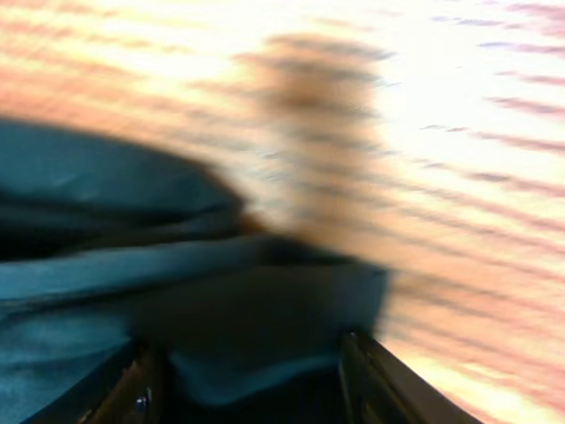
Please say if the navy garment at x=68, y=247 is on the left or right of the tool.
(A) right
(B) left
B
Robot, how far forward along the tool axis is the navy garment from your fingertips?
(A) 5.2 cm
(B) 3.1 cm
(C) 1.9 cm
B
